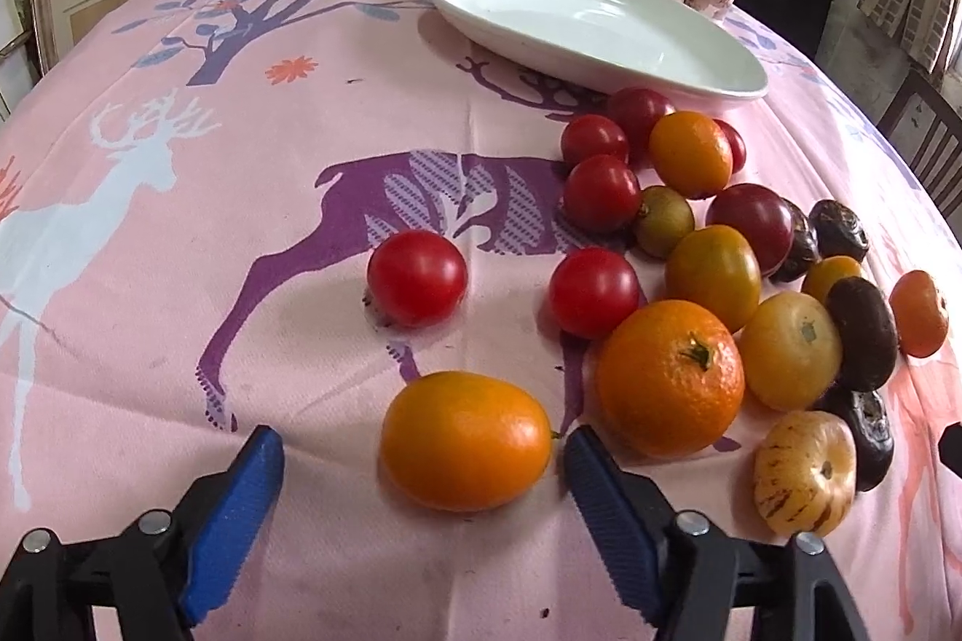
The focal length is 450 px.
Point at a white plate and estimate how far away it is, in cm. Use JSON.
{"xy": [584, 27], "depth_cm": 28.0}
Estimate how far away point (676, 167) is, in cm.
14.5
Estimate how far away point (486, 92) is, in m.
0.21
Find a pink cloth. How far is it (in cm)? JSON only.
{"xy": [164, 290], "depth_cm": 14.7}
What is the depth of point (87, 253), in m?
0.15
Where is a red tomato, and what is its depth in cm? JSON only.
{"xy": [419, 277], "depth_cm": 12.6}
